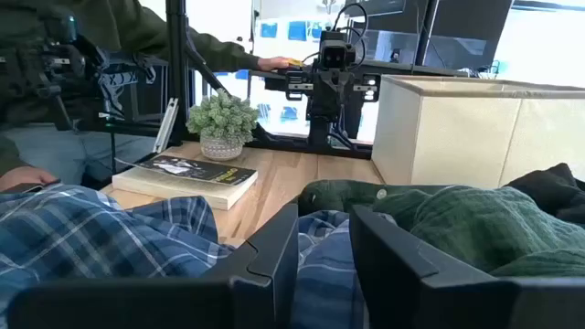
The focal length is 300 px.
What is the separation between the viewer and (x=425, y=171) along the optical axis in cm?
41.2

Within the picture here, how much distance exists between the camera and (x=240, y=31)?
346.8 centimetres

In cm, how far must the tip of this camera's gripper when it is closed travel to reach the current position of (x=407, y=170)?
36.3

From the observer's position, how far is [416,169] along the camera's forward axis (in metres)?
0.41

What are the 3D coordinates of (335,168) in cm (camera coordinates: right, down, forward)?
(8.8, 0.5, 68.1)

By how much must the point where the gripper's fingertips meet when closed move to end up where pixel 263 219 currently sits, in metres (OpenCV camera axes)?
(-0.063, 0.063, 0.344)

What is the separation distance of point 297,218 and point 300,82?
1.682 ft

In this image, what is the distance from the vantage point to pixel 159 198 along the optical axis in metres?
0.48

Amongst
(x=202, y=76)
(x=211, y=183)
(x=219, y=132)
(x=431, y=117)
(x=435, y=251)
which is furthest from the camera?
(x=202, y=76)

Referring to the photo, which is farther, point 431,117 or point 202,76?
point 202,76

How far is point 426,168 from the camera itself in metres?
0.41

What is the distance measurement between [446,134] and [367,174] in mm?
282

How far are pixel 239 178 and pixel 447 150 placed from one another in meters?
0.34

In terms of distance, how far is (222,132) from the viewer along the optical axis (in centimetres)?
61.8

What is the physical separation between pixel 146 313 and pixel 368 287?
66 mm

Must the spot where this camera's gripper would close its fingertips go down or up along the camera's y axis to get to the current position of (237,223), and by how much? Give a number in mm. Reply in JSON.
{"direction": "down", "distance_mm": 66}

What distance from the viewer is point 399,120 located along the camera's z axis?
18.40 inches

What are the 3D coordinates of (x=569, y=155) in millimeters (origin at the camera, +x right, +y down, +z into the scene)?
(374, -15, 402)

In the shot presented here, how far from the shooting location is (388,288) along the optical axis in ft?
0.23

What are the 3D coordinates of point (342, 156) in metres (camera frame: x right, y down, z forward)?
(0.116, -0.025, 0.769)

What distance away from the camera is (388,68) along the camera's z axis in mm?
1090

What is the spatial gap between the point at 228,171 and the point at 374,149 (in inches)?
12.95

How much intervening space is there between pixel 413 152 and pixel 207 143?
0.42 m

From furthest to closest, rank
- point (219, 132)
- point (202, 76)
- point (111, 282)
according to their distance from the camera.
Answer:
point (202, 76) > point (219, 132) > point (111, 282)

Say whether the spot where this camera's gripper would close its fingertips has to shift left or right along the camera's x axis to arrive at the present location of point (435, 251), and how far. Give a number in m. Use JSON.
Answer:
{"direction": "right", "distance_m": 0.022}

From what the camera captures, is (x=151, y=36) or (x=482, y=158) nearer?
(x=482, y=158)

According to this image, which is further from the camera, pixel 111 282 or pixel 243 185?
pixel 243 185
